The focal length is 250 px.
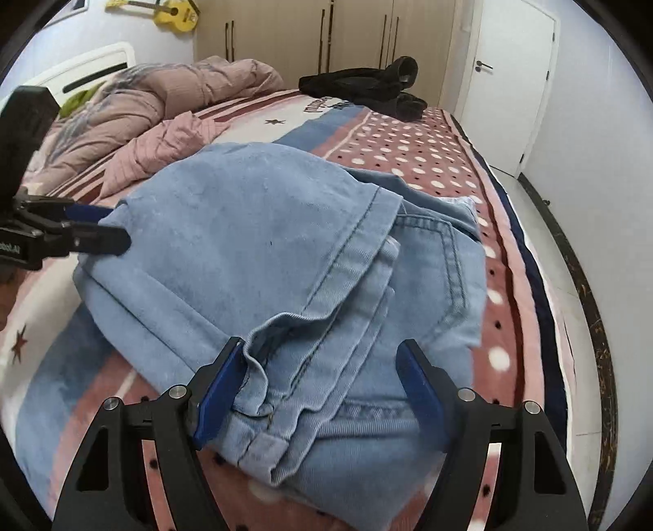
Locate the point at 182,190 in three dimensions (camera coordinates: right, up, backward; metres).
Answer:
(-0.093, 0.059, -0.143)

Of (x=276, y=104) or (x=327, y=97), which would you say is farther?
(x=327, y=97)

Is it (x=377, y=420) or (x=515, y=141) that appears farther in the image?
(x=515, y=141)

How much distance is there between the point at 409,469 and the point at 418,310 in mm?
82

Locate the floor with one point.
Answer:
(586, 402)

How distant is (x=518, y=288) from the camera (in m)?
0.18

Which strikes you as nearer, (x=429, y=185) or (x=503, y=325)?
(x=503, y=325)

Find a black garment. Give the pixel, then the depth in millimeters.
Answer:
(367, 86), 609 millimeters

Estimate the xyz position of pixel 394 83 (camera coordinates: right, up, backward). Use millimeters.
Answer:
(207, 554, -534)

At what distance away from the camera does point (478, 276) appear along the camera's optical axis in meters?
0.14

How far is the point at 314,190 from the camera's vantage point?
140 mm

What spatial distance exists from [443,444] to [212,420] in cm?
7.0

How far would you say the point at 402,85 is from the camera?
1.773 feet

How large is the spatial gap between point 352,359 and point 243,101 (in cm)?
97.1

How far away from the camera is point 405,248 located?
0.483ft

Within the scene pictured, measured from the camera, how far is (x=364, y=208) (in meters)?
0.14

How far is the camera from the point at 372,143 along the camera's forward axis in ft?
1.30

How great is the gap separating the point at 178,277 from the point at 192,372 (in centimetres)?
5.2

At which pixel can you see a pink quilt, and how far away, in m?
[135,114], 0.517 m

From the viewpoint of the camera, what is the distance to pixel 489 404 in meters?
0.06
